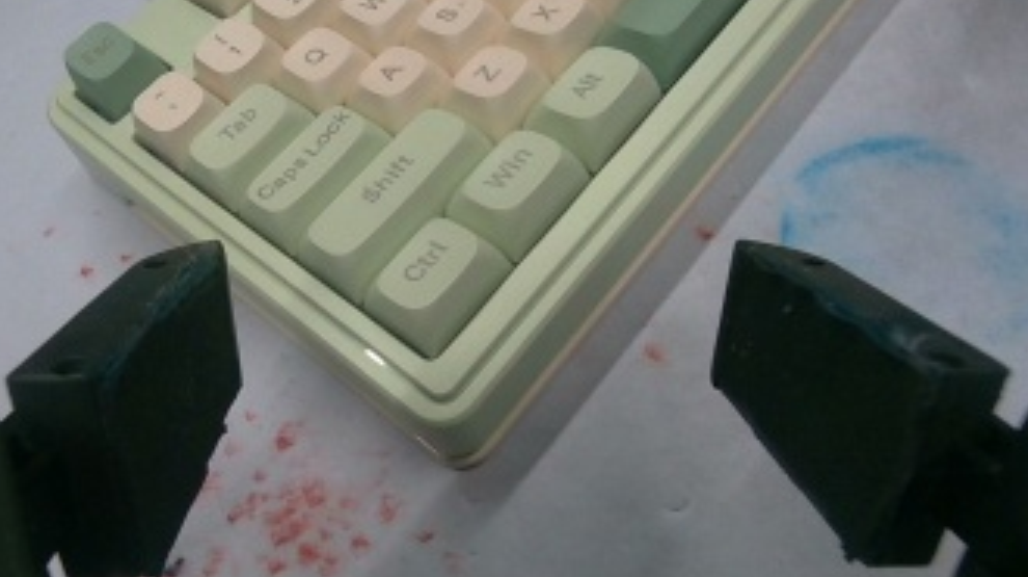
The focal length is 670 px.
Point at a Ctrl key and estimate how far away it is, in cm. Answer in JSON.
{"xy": [434, 266], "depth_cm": 11.7}
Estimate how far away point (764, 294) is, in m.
0.092
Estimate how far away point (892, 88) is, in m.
0.143
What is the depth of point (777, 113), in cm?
14.6
